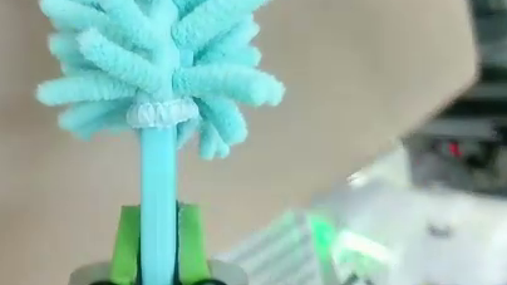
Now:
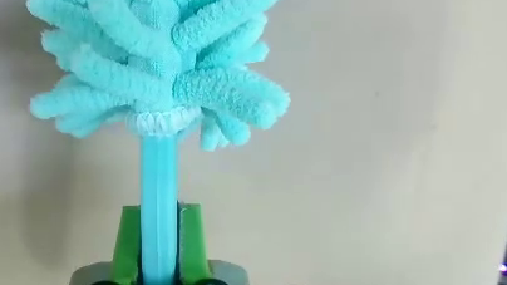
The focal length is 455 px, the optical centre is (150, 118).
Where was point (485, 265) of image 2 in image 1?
[453, 24]
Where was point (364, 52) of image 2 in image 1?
out of view
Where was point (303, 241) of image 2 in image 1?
out of view
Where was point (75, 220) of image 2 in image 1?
out of view
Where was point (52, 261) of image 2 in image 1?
out of view
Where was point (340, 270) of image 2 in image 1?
out of view
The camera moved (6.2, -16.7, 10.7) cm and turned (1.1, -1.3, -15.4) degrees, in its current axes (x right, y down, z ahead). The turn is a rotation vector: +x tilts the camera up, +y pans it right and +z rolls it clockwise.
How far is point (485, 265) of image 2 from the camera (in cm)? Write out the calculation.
Match in image 1: (453, 24)
Lens distortion: too large to triangulate
Estimated depth ~ 39.2 cm
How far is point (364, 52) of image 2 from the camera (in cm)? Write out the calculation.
Match in image 1: out of view, so can't triangulate
Estimated depth ~ 26.1 cm
